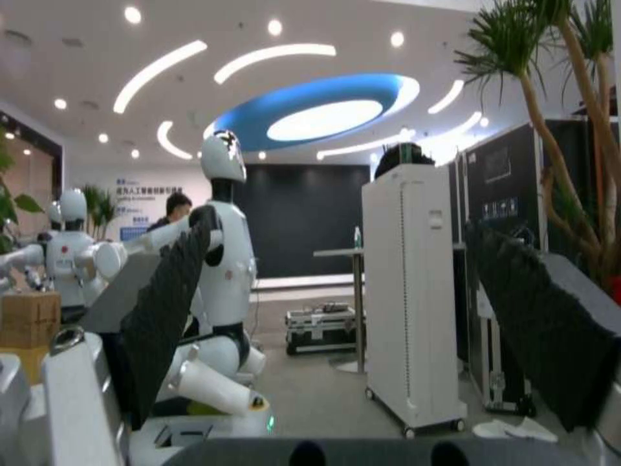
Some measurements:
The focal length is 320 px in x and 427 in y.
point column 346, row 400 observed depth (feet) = 7
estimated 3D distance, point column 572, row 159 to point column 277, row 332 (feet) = 11
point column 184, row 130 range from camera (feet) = 19
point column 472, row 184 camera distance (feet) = 9
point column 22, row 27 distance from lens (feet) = 13
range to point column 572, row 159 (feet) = 7
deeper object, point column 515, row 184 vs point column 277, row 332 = point column 277, row 332
